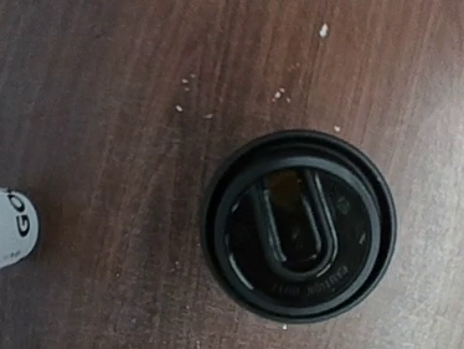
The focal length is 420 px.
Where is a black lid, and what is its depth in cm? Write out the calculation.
Position in the image: (299, 225)
Opposite edges: (202, 226), (395, 226)
Apparent size = 395 - 202 = 193 px
Actual size ≈ 8.5 cm
Depth = focal length × actual size / apparent size = 420 × 8.5 / 193 = 18.5 cm
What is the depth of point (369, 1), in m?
0.288
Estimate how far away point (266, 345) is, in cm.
30.6
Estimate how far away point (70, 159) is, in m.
0.323
